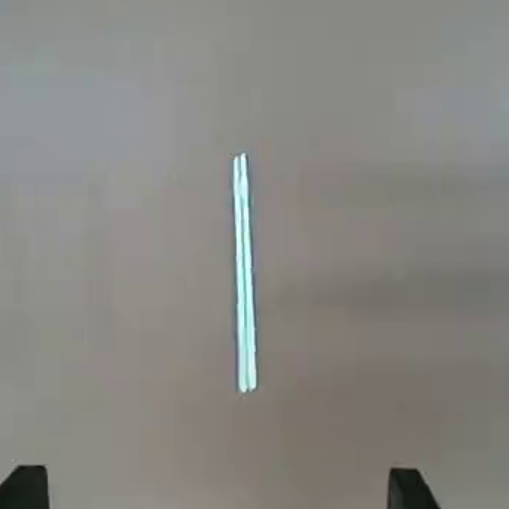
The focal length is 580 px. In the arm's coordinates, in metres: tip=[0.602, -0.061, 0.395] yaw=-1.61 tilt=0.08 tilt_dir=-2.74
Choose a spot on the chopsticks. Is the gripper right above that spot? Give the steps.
Chopsticks: pixel (243, 273)
Where the gripper would land: (236, 257)
Offset right in the image ~ 0.007 m
Offset up in the image ~ -0.016 m
Image right, in the arm's axes = (cos(yaw), sin(yaw)) = (cos(-1.61), sin(-1.61)) = (-0.039, -0.999)
Image up, in the arm's axes = (-sin(yaw), cos(yaw)) = (0.999, -0.039)
Move = offset right * image right + offset up * image up = 0.007 * (-0.039, -0.999) + (-0.016) * (0.999, -0.039) = (-0.016, -0.006) m
New position = tip + move = (0.602, -0.061) + (-0.016, -0.006) = (0.586, -0.067) m
Length of the move = sqrt((-0.016)**2 + (-0.006)**2) = 0.017 m
Lined up (within 0.02 m)? 0.017 < 0.02, so yes
